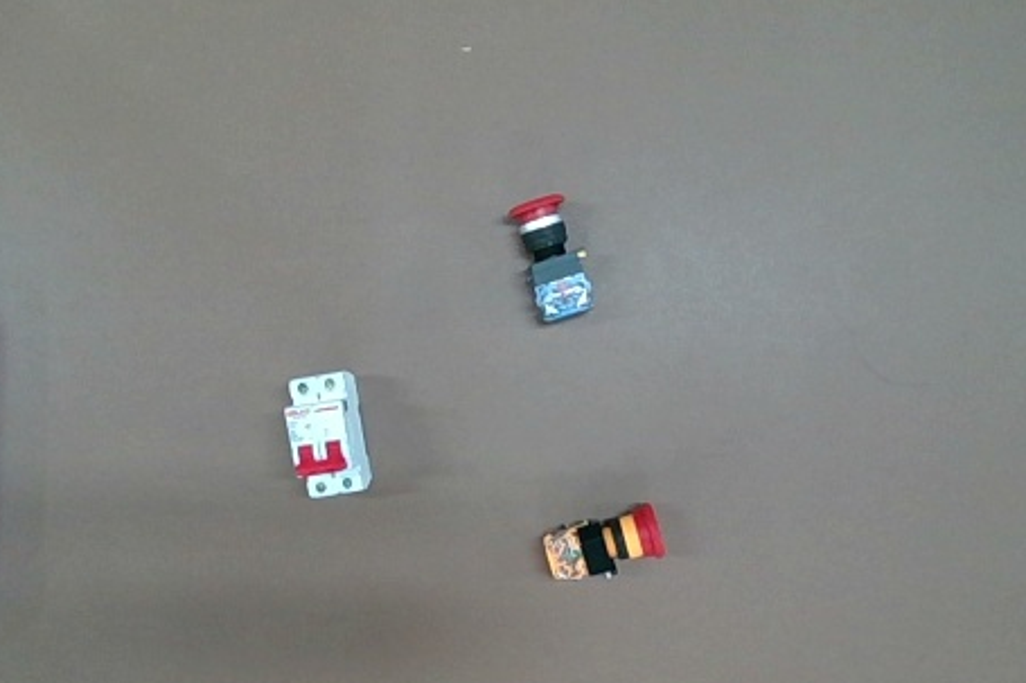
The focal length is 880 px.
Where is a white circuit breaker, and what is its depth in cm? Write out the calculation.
Location: (325, 429)
Opposite edges: (315, 374), (337, 494)
Size in the image = √((337 - 315)² + (494 - 374)²) = 122 px
Physical size ≈ 7.8 cm
Distance from the camera = focal length · physical size / size in the image = 880 · 7.8 / 122 = 56.3 cm
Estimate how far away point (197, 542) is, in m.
0.612
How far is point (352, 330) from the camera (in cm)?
59.3
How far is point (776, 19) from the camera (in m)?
0.564
